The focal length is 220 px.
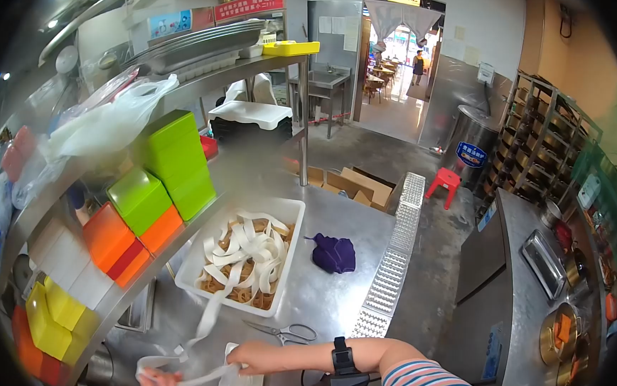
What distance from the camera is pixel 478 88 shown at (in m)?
1.919

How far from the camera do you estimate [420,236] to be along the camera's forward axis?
1.734 m

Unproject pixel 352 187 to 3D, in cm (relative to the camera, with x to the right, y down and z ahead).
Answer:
(33.2, -4.1, 165.0)

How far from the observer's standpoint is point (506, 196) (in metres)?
0.954

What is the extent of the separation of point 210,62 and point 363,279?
0.759m

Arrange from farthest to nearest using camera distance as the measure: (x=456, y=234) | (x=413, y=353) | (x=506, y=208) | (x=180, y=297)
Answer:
(x=456, y=234)
(x=506, y=208)
(x=180, y=297)
(x=413, y=353)

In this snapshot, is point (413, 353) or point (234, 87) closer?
point (413, 353)

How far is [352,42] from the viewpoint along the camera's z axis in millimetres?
2333

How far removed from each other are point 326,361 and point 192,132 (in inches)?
20.05

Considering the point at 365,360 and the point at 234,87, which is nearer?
the point at 365,360

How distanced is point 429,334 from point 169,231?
1614 millimetres

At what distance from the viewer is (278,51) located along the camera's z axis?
499mm

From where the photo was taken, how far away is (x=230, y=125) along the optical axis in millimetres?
671

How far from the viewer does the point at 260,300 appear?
0.581 metres

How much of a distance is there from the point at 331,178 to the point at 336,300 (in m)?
1.228

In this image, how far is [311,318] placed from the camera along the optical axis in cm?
57.4

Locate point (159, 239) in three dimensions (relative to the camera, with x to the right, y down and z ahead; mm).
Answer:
(-338, 103, 403)

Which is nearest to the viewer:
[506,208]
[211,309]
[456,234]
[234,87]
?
[211,309]

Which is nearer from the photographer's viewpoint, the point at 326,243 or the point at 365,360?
the point at 365,360

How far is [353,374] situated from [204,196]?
499mm

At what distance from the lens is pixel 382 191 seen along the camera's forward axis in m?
1.654

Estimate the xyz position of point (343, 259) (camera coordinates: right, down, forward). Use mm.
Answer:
(116, 221, 697)

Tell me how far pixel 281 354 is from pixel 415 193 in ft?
7.086
